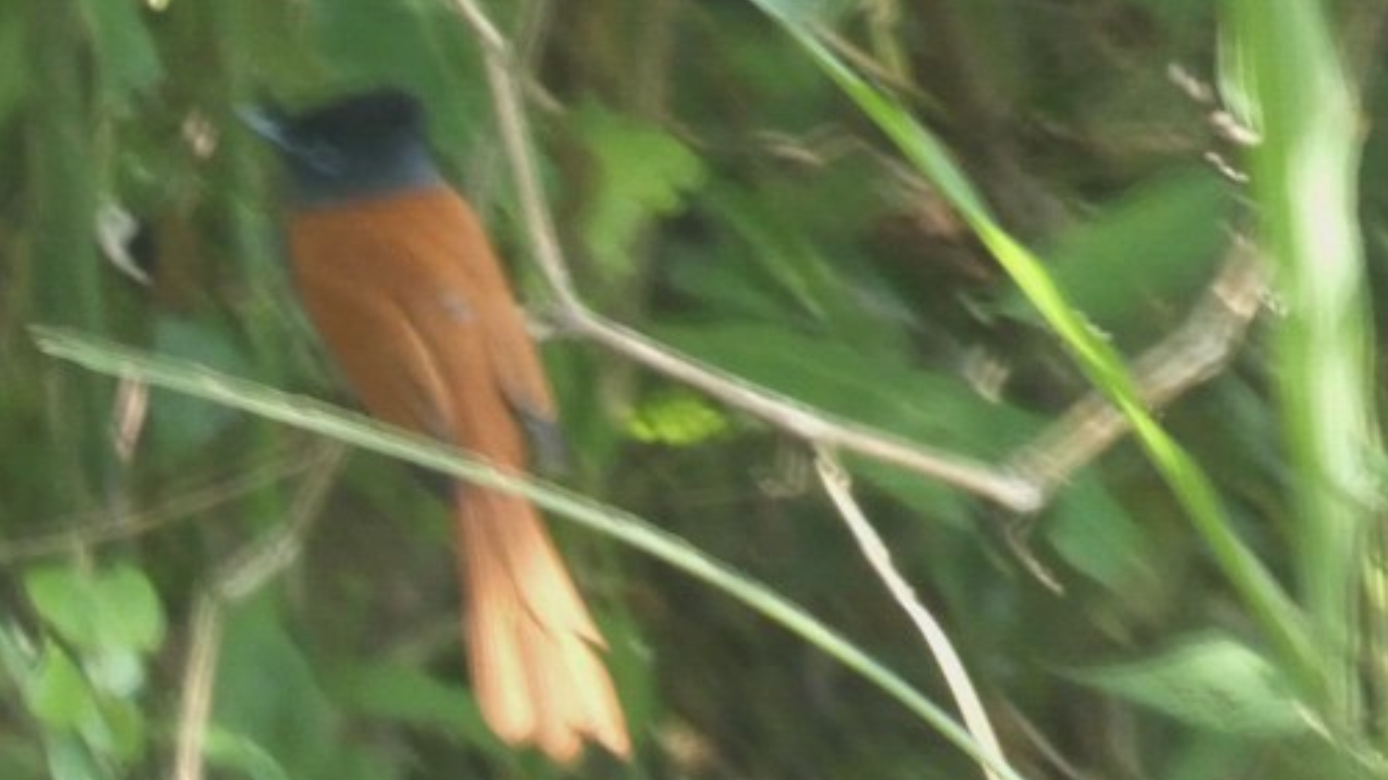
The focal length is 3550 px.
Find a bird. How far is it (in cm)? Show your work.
Pixel: (451, 392)
Edges: (334, 104), (584, 748)
Size in pixels = √((584 − 334)² + (748 − 104)²) = 691 px
Real size ≈ 18.4 cm
Depth = focal length × real size / size in pixels = 3550 × 18.4 / 691 = 94.5 cm
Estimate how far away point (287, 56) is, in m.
1.05
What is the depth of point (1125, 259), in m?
0.96
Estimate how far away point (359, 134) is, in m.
0.95
